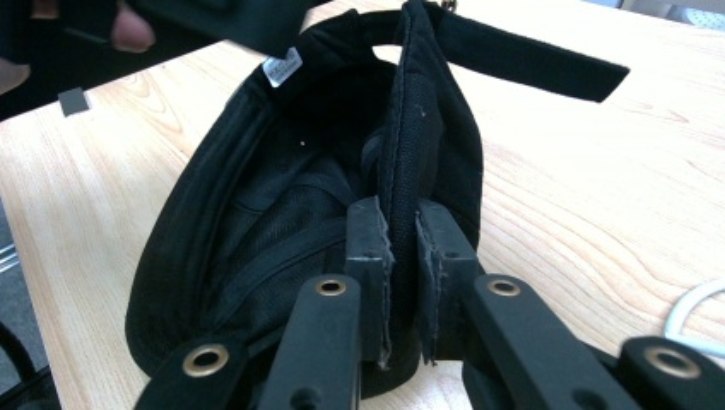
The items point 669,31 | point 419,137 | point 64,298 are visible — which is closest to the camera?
point 419,137

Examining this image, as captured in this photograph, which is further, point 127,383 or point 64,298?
point 64,298

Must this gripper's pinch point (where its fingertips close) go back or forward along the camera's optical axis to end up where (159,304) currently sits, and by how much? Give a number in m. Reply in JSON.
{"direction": "forward", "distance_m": 0.041}

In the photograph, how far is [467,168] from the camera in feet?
0.53

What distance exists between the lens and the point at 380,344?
0.08 meters

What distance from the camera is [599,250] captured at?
0.20 m

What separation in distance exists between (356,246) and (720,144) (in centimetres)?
30.5

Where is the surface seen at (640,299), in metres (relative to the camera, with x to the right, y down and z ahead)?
(0.137, 0.046, 0.180)

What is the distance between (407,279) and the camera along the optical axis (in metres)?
0.09

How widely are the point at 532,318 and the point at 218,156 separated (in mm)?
164

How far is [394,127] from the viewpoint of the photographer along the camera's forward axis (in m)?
0.11

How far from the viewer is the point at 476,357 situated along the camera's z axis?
70 mm

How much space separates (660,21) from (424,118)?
1.462ft

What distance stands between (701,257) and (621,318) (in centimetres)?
6.5

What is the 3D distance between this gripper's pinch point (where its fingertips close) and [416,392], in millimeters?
87

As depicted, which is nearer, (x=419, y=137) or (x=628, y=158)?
(x=419, y=137)

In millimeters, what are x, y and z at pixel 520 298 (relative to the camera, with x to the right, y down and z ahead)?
(29, 17, 67)

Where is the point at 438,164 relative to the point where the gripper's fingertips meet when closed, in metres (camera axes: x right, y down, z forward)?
(0.022, -0.025, 0.037)

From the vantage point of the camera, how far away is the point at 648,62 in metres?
0.34

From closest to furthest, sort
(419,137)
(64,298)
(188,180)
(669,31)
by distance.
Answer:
(419,137), (188,180), (64,298), (669,31)

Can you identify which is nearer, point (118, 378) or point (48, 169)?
point (118, 378)

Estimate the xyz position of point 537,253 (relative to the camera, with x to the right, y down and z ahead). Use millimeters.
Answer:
(97, 26, 203)

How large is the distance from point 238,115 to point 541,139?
0.21 meters

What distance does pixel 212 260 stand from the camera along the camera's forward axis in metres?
0.18

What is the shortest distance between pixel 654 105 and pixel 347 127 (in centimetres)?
24.8

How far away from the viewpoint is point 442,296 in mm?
77

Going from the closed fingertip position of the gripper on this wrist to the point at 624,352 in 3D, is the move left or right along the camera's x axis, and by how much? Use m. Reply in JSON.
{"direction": "right", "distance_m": 0.030}
